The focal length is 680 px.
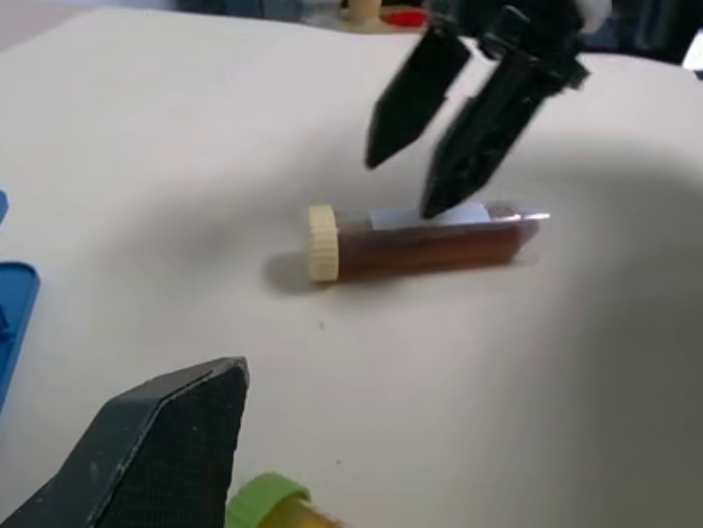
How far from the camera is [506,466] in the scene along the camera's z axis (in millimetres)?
209

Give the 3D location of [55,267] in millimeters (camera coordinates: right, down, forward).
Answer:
(-132, 2, 318)

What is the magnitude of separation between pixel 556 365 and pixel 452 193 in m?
0.083

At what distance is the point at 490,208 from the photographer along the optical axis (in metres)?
0.311

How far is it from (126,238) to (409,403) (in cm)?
17.3

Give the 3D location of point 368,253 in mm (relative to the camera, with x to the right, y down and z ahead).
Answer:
(8, -4, 296)

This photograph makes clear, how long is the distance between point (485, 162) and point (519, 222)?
46 mm

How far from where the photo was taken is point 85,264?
319mm

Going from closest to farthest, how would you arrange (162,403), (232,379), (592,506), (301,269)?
(162,403), (232,379), (592,506), (301,269)

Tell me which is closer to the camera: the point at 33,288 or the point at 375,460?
the point at 375,460

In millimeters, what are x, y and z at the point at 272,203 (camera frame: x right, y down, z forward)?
(-40, -30, 358)

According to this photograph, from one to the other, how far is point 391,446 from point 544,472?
5.0 cm

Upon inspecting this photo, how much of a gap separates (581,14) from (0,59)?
1.589 ft

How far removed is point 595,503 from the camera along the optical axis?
195mm

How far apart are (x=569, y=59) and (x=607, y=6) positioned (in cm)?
2.2

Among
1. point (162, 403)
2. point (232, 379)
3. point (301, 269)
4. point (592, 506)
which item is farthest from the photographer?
point (301, 269)

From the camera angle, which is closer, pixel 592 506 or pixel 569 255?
pixel 592 506

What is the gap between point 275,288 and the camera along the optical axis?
29.7 cm

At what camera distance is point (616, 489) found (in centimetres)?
19.9

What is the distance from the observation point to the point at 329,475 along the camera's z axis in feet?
0.694

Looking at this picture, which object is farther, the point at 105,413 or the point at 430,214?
the point at 430,214

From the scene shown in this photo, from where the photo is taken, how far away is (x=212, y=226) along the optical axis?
1.123 ft

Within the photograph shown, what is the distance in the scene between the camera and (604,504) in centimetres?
19.4
